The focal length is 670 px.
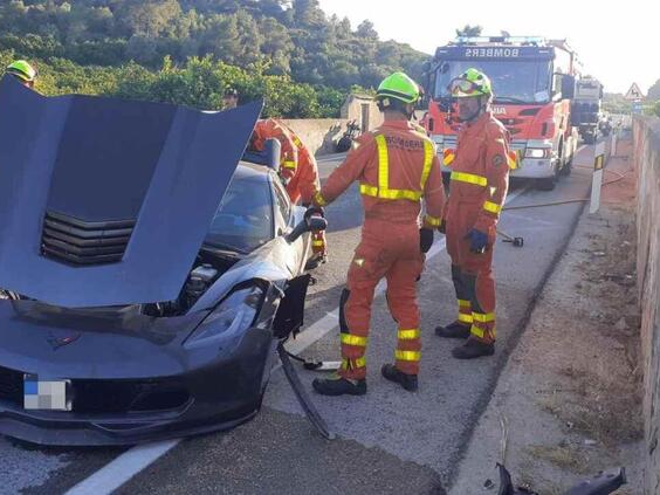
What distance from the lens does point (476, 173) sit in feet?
16.6

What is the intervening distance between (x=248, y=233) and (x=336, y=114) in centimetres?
2198

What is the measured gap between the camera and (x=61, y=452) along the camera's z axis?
3.37 m

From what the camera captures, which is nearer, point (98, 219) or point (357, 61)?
point (98, 219)

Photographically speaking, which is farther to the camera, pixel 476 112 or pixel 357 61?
pixel 357 61

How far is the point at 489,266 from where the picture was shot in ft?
17.0

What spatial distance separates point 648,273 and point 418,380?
2.25m

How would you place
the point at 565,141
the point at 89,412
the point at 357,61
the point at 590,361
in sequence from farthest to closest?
1. the point at 357,61
2. the point at 565,141
3. the point at 590,361
4. the point at 89,412

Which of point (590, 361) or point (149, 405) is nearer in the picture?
point (149, 405)

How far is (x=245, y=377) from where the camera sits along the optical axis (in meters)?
3.45

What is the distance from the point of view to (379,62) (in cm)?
6737

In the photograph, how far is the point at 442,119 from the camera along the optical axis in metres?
13.6

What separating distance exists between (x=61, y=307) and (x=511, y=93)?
38.3 ft

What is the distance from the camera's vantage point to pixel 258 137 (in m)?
7.16

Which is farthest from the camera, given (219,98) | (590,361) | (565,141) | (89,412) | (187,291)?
(219,98)

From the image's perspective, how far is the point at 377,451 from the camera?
3.62 metres

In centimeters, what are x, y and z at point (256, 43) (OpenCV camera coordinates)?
(-573, -1594, 5254)

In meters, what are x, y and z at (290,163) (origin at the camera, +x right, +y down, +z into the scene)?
(-0.40, -0.86, 6.85)

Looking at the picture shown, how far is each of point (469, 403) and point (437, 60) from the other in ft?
34.9

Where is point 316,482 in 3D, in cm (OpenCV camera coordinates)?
(-7, 115, 328)

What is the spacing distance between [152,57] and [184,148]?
144ft

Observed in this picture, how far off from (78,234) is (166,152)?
680 millimetres

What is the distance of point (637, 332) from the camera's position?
5747 mm
